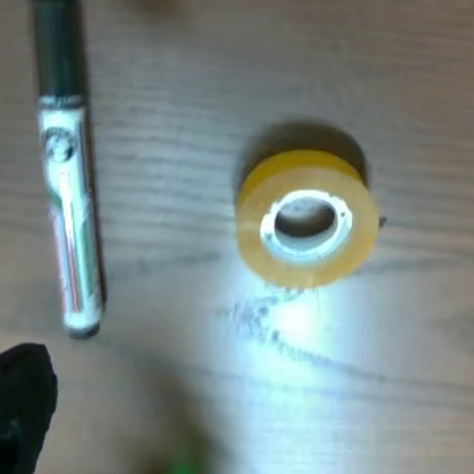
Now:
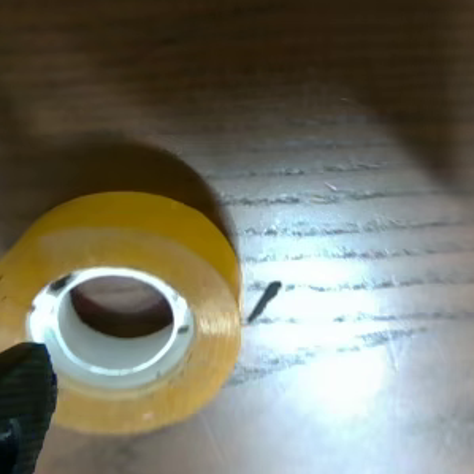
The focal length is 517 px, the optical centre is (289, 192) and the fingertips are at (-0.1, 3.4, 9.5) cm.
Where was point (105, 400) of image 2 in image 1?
[289, 268]
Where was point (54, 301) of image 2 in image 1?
[279, 207]
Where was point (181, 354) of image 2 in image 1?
[338, 244]
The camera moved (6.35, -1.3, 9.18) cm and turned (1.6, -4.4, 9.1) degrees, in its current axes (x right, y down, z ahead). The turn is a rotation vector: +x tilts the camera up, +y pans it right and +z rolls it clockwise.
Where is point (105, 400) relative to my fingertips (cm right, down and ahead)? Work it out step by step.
In image 1: (289, 268)
Lens distortion: small
With the camera's turn undone = (289, 268) rotated by (-1.6, 4.4, -9.1) degrees = (342, 279)
Shift in x = 342 - 105 = 237 px
Pixels from centre = 342 - 289 = 53 px
Depth = (focal length · move right - pixels from centre · move ahead) / shift = (517 · 6.35 - 53 · 9.18) / 237 = (3282.95 - 486.54) / 237 = 2796.41 / 237 = 11.8 cm
Right of the camera = (x - centre x) · depth / focal length = (105 - 289) · 11.8 / 517 = -4.2 cm
Down from the camera = (y - centre y) · depth / focal length = (400 - 192) · 11.8 / 517 = 4.7 cm
From the fingertips = (right, down, depth) - fingertips = (-4.2, 4.7, 11.8) - (-0.1, 3.4, 9.5) = (-4.1, 1.3, 2.3) cm
Between the fingers? no
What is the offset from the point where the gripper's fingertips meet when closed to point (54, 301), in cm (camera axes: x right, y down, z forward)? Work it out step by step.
In image 1: (279, 207)
Lens distortion: small
With the camera's turn undone = (279, 207) rotated by (-1.6, 4.4, -9.1) degrees = (322, 220)
Shift in x = 322 - 54 = 268 px
Pixels from centre = 322 - 289 = 33 px
Depth = (focal length · move right - pixels from centre · move ahead) / shift = (517 · 6.35 - 33 · 9.18) / 268 = (3282.95 - 302.94) / 268 = 2980.01 / 268 = 11.1 cm
Right of the camera = (x - centre x) · depth / focal length = (54 - 289) · 11.1 / 517 = -5.0 cm
Down from the camera = (y - centre y) · depth / focal length = (301 - 192) · 11.1 / 517 = 2.3 cm
From the fingertips = (right, down, depth) - fingertips = (-5.0, 2.3, 11.1) - (-0.1, 3.4, 9.5) = (-4.9, -1.1, 1.6) cm
Between the fingers? no
